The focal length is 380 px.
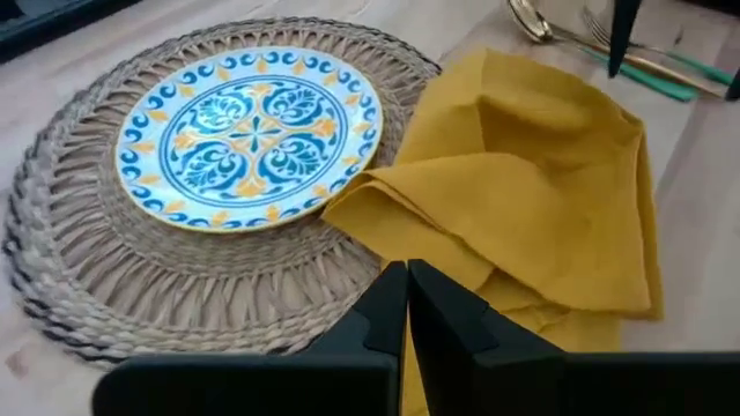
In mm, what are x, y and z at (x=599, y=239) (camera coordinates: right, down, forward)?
(142, 18, 234)

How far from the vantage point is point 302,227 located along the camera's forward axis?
0.265 meters

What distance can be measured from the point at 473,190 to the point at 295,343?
0.141m

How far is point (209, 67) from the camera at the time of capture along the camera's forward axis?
348 millimetres

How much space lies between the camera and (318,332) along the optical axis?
225 mm

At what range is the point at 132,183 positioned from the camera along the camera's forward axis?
0.267 m

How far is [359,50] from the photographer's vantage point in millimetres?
389

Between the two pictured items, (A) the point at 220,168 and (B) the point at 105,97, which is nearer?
(A) the point at 220,168

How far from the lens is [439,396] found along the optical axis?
0.075m

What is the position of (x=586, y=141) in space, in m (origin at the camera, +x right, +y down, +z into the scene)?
(0.138, -0.045, 0.239)

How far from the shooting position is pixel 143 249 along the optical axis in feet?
0.848

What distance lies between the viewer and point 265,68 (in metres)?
0.352

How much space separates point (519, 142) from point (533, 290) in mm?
96

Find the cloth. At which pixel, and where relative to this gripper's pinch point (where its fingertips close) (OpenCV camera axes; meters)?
(544, 197), offset (0.098, -0.028, 0.126)

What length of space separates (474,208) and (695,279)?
0.159 metres

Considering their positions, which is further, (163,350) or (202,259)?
(202,259)

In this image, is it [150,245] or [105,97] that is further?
[105,97]

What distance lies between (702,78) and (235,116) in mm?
441
